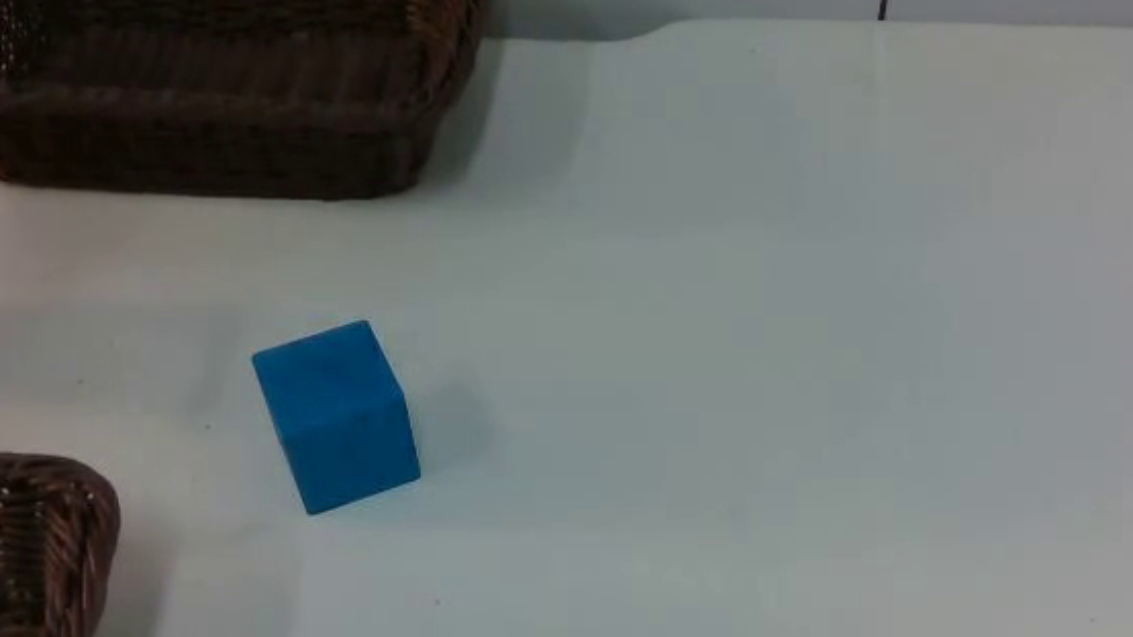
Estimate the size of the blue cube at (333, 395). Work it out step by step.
Actual size ≈ 6.7 cm
Edge pixels: (314, 336), (367, 495)
Size in the image = √((367 − 314)² + (495 − 336)²) = 168 px
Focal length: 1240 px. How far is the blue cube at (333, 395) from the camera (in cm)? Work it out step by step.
Depth = focal length × actual size ÷ size in the image = 1240 × 6.7 ÷ 168 = 49.5 cm
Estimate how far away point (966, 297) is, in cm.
57.2
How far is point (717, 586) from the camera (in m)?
0.472
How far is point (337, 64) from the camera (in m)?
0.694
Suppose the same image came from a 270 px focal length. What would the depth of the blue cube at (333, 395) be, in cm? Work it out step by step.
Depth = focal length × actual size ÷ size in the image = 270 × 6.7 ÷ 168 = 10.8 cm
